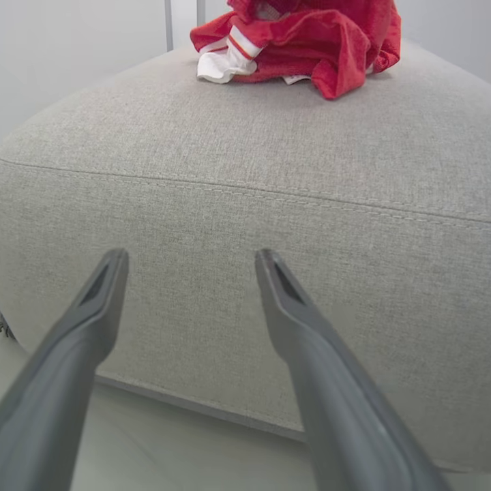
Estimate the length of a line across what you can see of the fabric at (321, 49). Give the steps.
True size ≈ 21.3 cm
Opposite edges: (196, 49), (399, 49)
Size in pixels = 399 - 196 = 203 px
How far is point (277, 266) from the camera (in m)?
0.092
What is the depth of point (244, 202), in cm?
21.5
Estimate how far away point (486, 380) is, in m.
0.203
